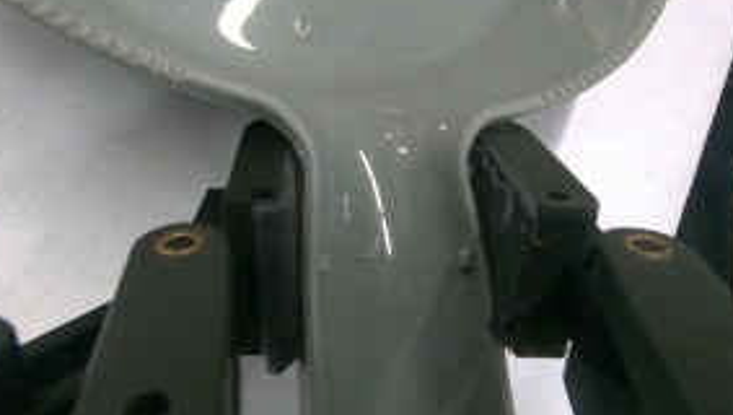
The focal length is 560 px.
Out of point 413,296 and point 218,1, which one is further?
point 218,1

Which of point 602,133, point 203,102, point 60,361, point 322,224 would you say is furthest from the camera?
point 602,133

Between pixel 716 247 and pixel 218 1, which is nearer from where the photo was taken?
pixel 218 1

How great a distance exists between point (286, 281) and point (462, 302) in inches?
1.09

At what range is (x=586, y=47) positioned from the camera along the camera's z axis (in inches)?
4.64

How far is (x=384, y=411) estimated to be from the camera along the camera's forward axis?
0.263 feet

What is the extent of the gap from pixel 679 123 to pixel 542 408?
0.096 meters

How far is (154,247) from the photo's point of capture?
74 millimetres

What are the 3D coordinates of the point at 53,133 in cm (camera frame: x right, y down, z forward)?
(-5.9, -1.4, 10.3)

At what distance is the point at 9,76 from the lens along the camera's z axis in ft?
0.334

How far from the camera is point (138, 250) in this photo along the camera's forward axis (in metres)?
0.073

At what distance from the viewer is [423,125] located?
0.100m

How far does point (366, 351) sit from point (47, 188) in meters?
0.067

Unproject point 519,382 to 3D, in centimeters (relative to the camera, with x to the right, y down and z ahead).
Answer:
(3.5, 4.0, 13.0)

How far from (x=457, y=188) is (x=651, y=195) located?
91 mm

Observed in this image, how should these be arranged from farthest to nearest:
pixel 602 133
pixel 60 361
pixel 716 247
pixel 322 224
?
pixel 716 247
pixel 602 133
pixel 322 224
pixel 60 361

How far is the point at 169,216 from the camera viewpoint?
109 millimetres

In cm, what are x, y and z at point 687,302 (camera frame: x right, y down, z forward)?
(3.8, 1.1, 6.7)

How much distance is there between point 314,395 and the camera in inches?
3.16

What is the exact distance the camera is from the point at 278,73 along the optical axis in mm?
110

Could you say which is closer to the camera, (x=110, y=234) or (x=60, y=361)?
(x=60, y=361)

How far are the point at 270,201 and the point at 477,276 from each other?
1.38 inches

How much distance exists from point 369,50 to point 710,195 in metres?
0.241
